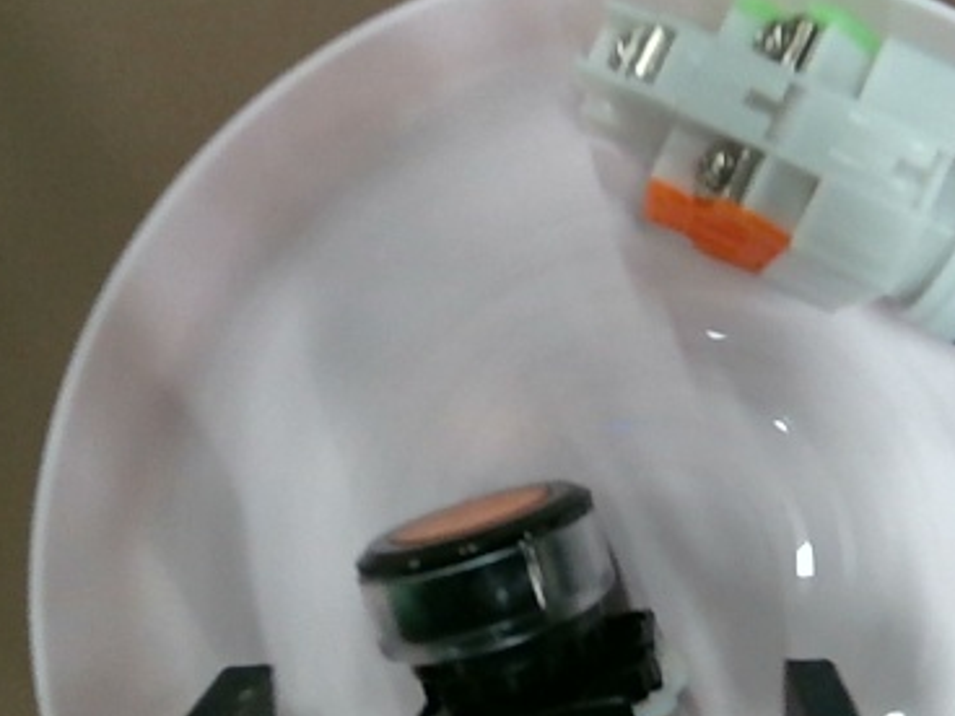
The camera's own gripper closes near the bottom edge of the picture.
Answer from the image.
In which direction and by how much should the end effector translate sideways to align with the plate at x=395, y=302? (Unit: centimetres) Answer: left by 2.0 centimetres
